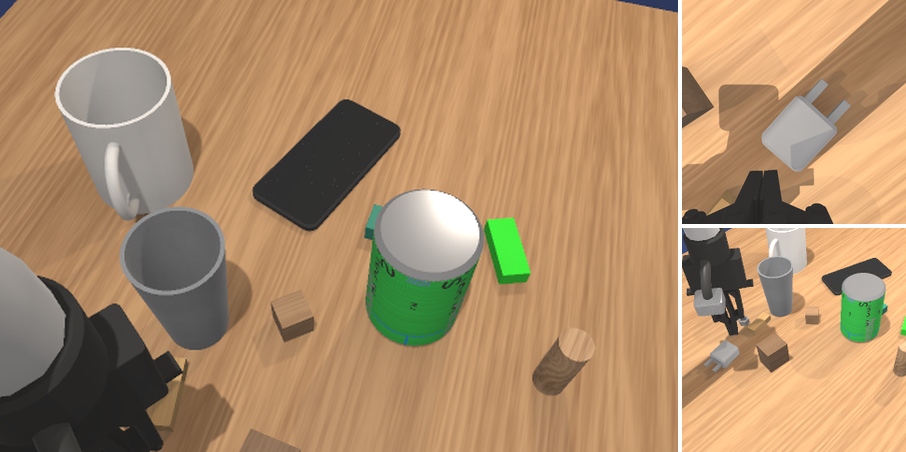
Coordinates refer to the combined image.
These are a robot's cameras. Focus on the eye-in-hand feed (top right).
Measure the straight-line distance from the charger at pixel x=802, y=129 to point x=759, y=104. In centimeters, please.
4.1 cm.
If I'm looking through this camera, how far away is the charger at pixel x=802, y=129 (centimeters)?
13.2 cm.
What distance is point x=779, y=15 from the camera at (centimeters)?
14.6 cm.
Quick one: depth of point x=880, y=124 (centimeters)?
16.1 cm.
